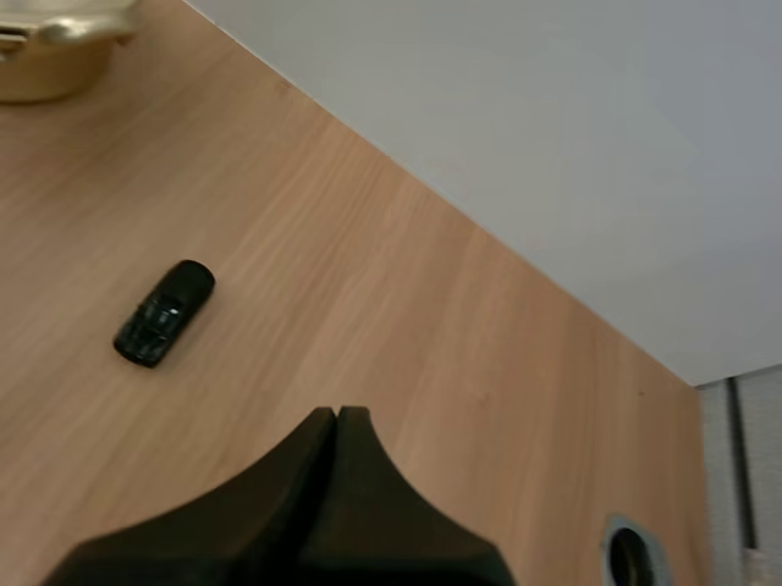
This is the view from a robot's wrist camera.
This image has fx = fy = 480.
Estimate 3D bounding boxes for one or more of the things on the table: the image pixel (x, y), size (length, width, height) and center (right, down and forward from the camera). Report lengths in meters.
1. black toy car: [148, 336], [0.064, 0.027, 0.019], [-0.130, 0.013, 0.274] m

